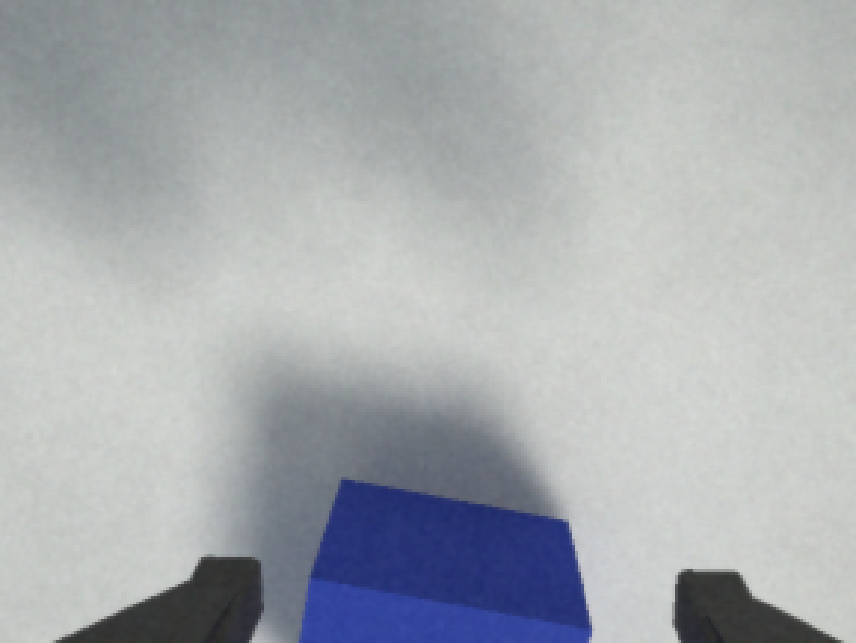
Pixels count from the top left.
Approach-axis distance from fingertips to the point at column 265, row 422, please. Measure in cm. Roughly 6 cm
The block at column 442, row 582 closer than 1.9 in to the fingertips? Yes
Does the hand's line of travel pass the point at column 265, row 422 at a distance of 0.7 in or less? No
